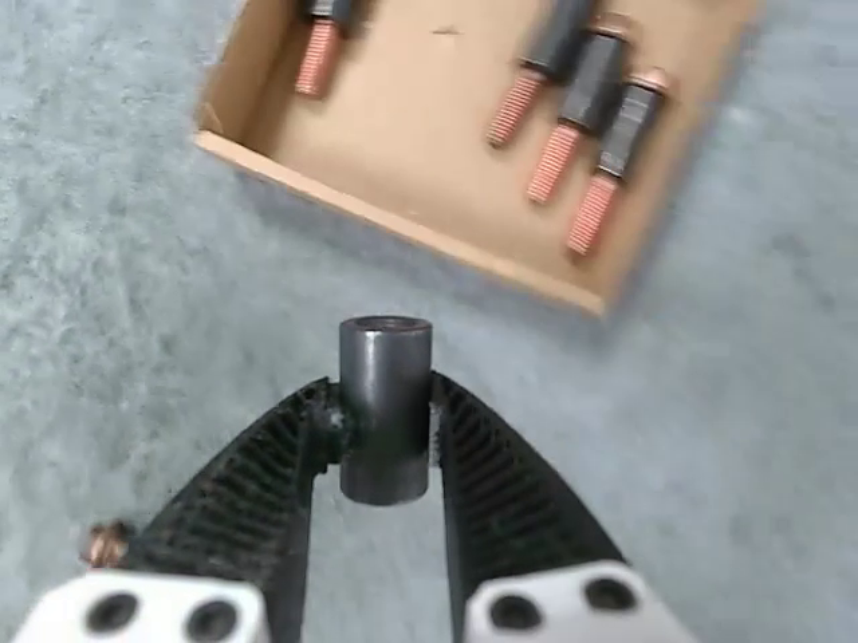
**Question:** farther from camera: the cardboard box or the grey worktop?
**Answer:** grey worktop

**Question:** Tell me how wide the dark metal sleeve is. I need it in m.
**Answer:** 0.018

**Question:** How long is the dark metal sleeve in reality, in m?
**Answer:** 0.039

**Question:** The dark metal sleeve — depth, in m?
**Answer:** 0.123

